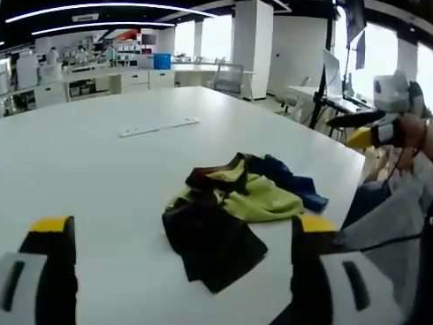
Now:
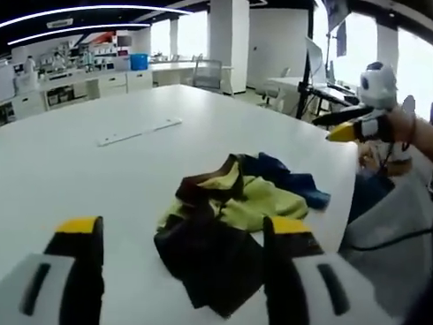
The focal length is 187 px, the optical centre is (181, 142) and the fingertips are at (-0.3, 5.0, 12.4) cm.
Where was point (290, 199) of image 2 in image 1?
[288, 198]
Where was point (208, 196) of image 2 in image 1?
[214, 186]
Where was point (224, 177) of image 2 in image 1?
[230, 171]
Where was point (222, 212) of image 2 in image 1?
[224, 201]
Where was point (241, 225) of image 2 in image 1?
[241, 215]
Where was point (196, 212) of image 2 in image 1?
[201, 198]
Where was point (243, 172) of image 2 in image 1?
[248, 170]
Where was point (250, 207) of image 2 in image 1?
[251, 200]
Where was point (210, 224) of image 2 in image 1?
[213, 210]
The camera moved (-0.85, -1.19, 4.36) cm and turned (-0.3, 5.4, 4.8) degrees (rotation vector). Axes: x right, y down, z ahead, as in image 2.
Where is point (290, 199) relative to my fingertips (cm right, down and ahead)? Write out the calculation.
Match in image 1: (288, 198)
Lens distortion: noticeable, but triangulation still works here
Corrected for the turn = (288, 198) rotated by (0.3, -5.4, -4.8) degrees = (270, 186)
Disparity in x = 270 - 290 = -20 px
Pixels from centre = 270 - 181 = 89 px
Depth = (focal length × move right - pixels from centre × move ahead) / disparity = (187 × (-0.85) - 89 × 4.36) / (-20) = (-158.95 - 388.04) / (-20) = -546.99 / (-20) = 27.3 cm
Right of the camera ≈ 18.9 cm
Down from the camera ≈ 9.8 cm
Offset = (right, down, depth) - fingertips = (18.9, 9.8, 27.3) - (-0.3, 5.0, 12.4) = (19.2, 4.8, 14.9) cm
Between the fingers? no
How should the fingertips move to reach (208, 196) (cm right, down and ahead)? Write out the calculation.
Match in image 1: (214, 186)
Lens distortion: small
Corrected for the turn = (214, 186) rotated by (0.3, -5.4, -4.8) degrees = (200, 182)
Disparity in y = 182 - 196 = -14 px
Pixels from centre = 182 - 142 = 40 px
Depth = (focal length × move down - pixels from centre × move ahead) / disparity = (187 × (-1.19) - 40 × 4.36) / (-14) = (-222.53 - 174.4) / (-14) = -396.93 / (-14) = 28.4 cm
Right of the camera ≈ 4.4 cm
Down from the camera ≈ 8.5 cm
Offset = (right, down, depth) - fingertips = (4.4, 8.5, 28.4) - (-0.3, 5.0, 12.4) = (4.7, 3.5, 16.0) cm
Between the fingers? no
